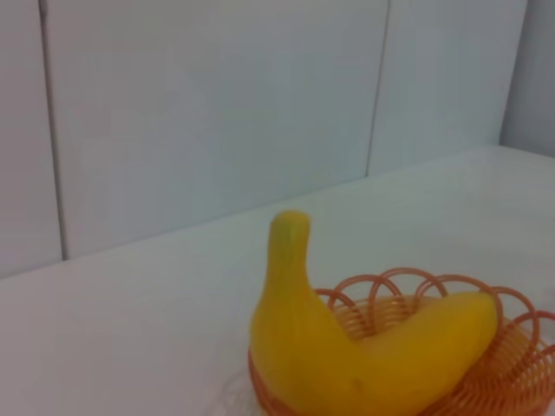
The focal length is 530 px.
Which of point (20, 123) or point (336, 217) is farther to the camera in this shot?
point (336, 217)

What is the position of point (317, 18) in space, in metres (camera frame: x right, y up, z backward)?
(0.045, 0.188, -0.519)

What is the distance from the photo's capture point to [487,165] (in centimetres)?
75.9

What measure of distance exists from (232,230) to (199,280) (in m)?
0.10

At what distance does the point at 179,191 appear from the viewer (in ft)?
1.55

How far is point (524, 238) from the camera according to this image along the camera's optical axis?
51.3 cm

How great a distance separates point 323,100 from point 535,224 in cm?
25.3

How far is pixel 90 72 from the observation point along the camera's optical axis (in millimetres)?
382

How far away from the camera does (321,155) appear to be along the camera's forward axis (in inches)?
23.31

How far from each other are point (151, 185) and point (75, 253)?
8.2 cm

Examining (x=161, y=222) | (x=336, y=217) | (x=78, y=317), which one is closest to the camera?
(x=78, y=317)

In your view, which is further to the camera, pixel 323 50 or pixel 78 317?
pixel 323 50

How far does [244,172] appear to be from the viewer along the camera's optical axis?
1.703 ft

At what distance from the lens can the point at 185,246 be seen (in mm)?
457

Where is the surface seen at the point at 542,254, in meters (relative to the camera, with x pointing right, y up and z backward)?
(0.244, -0.039, -0.481)

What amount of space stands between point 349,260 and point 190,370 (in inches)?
7.44

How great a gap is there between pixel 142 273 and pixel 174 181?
94 millimetres

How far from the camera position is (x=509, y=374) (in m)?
0.29

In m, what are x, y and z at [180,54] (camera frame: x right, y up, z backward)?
(-0.073, 0.126, -0.427)

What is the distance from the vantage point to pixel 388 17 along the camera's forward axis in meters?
0.60

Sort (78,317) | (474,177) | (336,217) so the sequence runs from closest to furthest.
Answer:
(78,317)
(336,217)
(474,177)

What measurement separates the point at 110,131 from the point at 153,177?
0.186 ft

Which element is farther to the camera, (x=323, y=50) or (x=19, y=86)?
(x=323, y=50)
